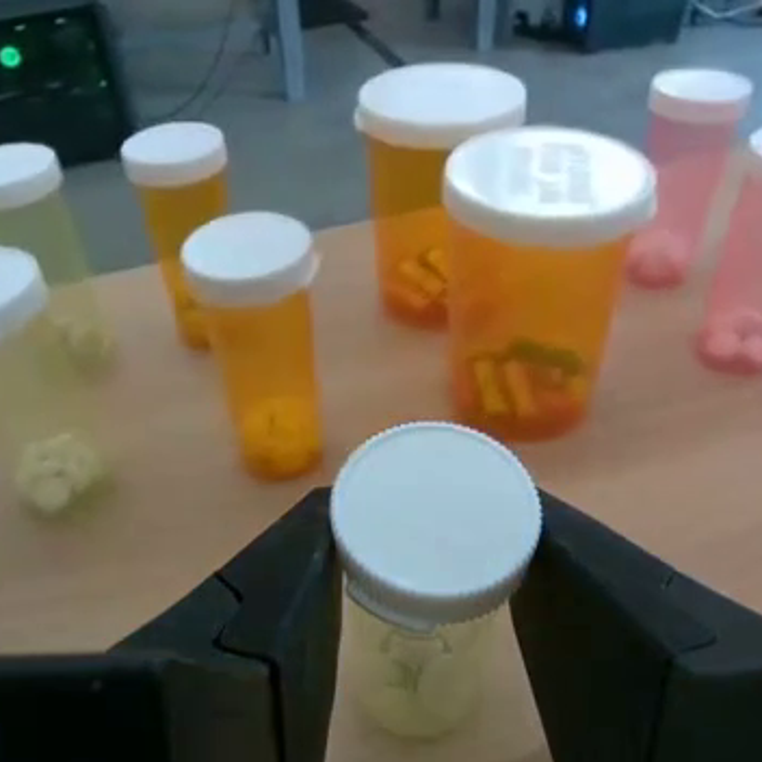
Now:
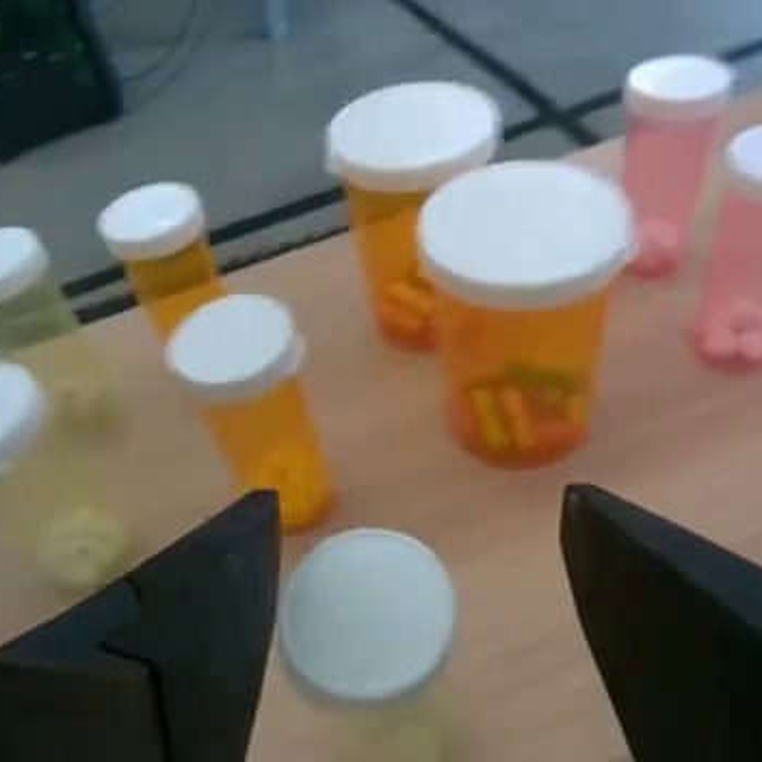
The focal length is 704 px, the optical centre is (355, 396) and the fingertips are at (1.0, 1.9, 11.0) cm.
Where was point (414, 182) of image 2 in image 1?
[441, 139]
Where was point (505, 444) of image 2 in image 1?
[504, 413]
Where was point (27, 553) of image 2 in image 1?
[0, 468]
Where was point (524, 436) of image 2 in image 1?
[525, 403]
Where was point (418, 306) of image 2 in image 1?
[426, 286]
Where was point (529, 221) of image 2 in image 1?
[555, 171]
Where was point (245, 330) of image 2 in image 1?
[261, 236]
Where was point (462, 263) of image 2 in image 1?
[486, 195]
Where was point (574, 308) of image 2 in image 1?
[594, 253]
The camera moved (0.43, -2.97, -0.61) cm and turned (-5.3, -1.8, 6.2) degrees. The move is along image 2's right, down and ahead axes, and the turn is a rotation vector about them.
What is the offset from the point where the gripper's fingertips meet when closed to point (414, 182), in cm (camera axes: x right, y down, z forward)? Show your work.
Same point in image 1: (441, 139)
Lens distortion: small
With the camera's turn undone = (441, 139) rotated by (5.3, 1.8, -6.2) degrees = (434, 52)
Disparity in y = 52 - 182 = -130 px
Pixels from centre = 52 - 396 = -344 px
Depth = (focal length * move down - pixels from centre * move ahead) / disparity = (704 * (-2.97) - (-344) * (-0.61)) / (-130) = (-2090.88 - 209.84) / (-130) = -2300.72 / (-130) = 17.7 cm
Right of the camera = (x - centre x) * depth / focal length = (414 - 355) * 17.7 / 704 = 1.5 cm
Down from the camera = (y - centre y) * depth / focal length = (182 - 396) * 17.7 / 704 = -5.4 cm
From the fingertips = (right, down, depth) - fingertips = (1.5, -5.4, 17.7) - (1.0, 1.9, 11.0) = (0.5, -7.3, 6.7) cm
Would closing now pinch that exact spot? no
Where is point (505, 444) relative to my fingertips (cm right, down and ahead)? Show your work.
Same point in image 1: (504, 413)
Lens distortion: small
With the camera's turn undone = (504, 413) rotated by (5.3, 1.8, -6.2) degrees = (525, 330)
Disparity in y = 330 - 444 = -114 px
Pixels from centre = 330 - 396 = -66 px
Depth = (focal length * move down - pixels from centre * move ahead) / disparity = (704 * (-2.97) - (-66) * (-0.61)) / (-114) = (-2090.88 - 40.26) / (-114) = -2131.14 / (-114) = 18.7 cm
Right of the camera = (x - centre x) * depth / focal length = (505 - 355) * 18.7 / 704 = 4.0 cm
Down from the camera = (y - centre y) * depth / focal length = (444 - 396) * 18.7 / 704 = 1.3 cm
From the fingertips = (right, down, depth) - fingertips = (4.0, 1.3, 18.7) - (1.0, 1.9, 11.0) = (3.0, -0.6, 7.7) cm
Would closing now pinch that exact spot? no
